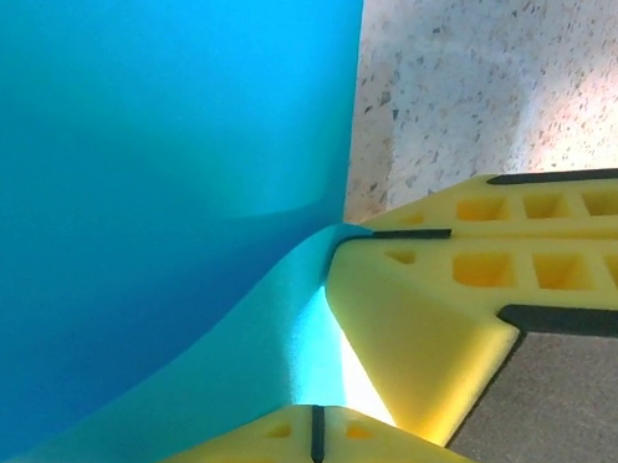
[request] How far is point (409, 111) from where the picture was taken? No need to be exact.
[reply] 108 mm
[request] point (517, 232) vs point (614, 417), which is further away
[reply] Point (517, 232)
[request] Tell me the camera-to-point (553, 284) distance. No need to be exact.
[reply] 82 mm
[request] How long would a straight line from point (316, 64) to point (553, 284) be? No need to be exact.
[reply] 55 mm
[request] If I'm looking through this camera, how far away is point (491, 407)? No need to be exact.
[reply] 74 mm
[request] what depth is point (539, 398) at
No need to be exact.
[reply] 71 mm
